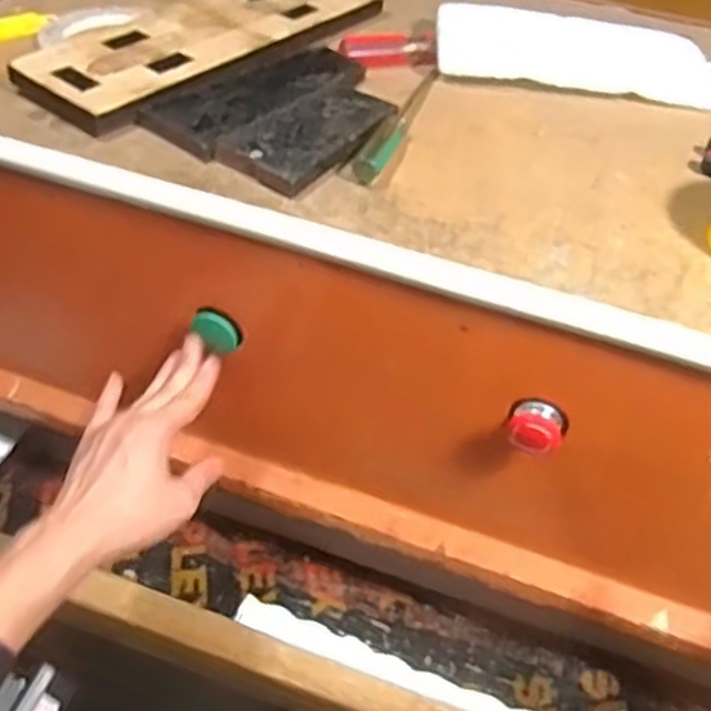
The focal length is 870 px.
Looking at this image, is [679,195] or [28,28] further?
[28,28]

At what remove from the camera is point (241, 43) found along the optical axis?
768 millimetres

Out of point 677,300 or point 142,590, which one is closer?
point 677,300

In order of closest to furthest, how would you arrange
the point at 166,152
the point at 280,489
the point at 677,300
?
the point at 677,300, the point at 166,152, the point at 280,489

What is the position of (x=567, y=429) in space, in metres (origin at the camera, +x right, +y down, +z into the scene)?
(0.156, 0.053, 0.631)

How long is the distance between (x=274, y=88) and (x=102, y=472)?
0.344 meters

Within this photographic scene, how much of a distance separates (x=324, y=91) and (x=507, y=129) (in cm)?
15.8

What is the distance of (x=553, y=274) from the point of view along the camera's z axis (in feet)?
1.939

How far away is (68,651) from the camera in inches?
63.16

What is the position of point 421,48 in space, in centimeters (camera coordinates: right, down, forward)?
(6.3, -28.9, 80.5)

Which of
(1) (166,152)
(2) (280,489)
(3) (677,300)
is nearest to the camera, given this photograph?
(3) (677,300)

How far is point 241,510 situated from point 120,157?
374 mm

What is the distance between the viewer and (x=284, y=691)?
2.433 ft

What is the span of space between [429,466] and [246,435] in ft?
0.601

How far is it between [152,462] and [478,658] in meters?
0.368

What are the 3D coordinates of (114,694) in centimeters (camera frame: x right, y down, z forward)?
(-43.4, 61.3, 161.8)

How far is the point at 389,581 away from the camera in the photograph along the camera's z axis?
2.762 feet

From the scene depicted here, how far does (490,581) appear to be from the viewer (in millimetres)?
735

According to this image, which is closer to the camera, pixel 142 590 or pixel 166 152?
pixel 166 152

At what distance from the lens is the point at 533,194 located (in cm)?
66.0

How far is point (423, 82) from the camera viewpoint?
2.560ft

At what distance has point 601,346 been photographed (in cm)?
58.7

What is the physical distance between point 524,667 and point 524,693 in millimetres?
26
